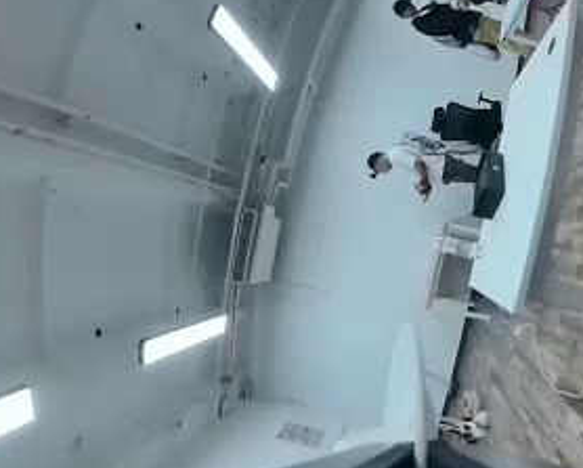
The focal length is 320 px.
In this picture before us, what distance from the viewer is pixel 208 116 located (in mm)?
3805

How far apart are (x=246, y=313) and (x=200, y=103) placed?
8.562 ft

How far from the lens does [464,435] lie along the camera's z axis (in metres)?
2.24

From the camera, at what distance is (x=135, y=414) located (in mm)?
2917

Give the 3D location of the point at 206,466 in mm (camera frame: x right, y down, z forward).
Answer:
(-1053, 2295, 2914)

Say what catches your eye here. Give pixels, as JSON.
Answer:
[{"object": "plate", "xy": [405, 427]}]

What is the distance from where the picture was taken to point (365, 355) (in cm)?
393.8

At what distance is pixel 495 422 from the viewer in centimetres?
185.2

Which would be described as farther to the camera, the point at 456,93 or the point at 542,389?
the point at 456,93

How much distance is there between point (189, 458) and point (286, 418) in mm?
1375

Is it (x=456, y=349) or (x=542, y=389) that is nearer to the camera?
(x=542, y=389)

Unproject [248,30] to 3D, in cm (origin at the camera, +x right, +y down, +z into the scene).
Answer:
(-70.1, -261.9, 410.2)

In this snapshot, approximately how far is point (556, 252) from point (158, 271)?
11.578ft

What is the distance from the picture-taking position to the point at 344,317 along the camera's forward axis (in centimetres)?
408.5

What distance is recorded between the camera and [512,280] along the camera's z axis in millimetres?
620

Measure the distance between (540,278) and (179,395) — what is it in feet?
13.08

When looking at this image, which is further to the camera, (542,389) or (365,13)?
(365,13)

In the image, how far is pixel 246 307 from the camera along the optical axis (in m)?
4.39
